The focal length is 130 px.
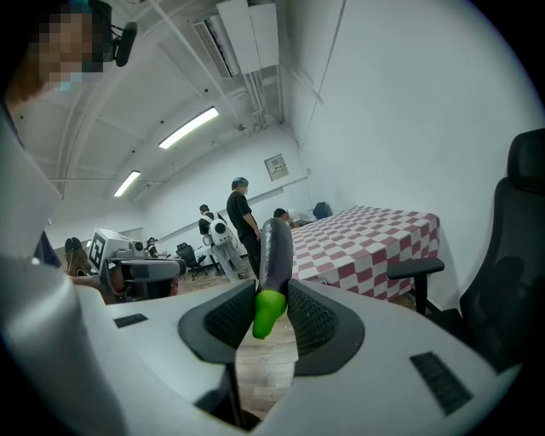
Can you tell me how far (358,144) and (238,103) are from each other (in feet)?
8.10

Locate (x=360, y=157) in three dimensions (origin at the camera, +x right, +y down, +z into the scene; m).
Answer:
(0.819, -0.544, 0.997)

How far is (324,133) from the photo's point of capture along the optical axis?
1471 millimetres

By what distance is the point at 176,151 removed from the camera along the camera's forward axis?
2610 mm

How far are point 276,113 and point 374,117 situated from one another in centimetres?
261.5

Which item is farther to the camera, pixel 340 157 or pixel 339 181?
pixel 339 181

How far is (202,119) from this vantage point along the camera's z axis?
5.369 feet

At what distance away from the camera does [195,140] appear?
259.8cm

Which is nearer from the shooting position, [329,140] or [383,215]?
[383,215]

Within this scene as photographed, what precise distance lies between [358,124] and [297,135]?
207.9 cm

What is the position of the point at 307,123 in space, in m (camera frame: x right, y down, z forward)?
(0.578, -1.511, 1.794)

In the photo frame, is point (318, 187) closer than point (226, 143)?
Yes

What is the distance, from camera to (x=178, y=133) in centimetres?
164.4

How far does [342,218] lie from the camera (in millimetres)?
1192

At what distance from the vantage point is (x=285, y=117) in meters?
2.59

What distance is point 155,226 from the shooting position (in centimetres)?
358.3

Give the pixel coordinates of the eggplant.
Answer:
(275, 246)

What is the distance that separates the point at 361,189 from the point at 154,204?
5.48m
